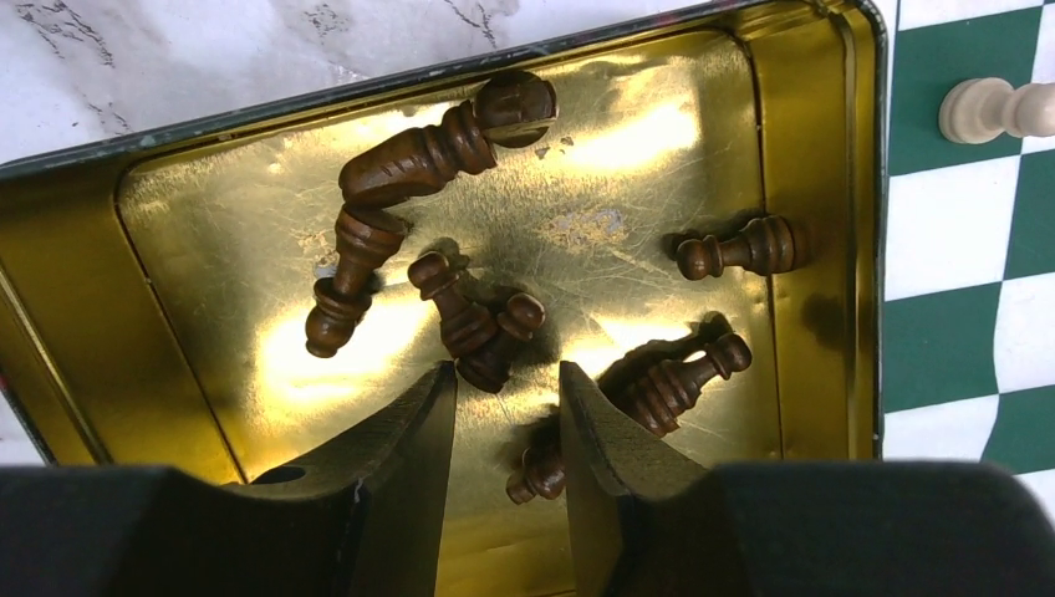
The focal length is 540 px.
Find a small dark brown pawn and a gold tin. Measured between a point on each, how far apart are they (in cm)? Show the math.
Small dark brown pawn: pixel (759, 249), depth: about 13.7 cm
Gold tin: pixel (166, 224), depth: about 14.3 cm
Gap across the image: about 15.6 cm
Depth gap = 14.3 - 13.7 = 0.6 cm
Distance = sqrt(gap across the image^2 + depth gap^2) = sqrt(15.6^2 + 0.6^2) = 15.6 cm
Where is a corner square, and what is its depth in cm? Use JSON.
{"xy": [939, 323], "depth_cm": 16.3}
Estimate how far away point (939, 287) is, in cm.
15.9
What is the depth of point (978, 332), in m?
0.165
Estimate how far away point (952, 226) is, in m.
0.153
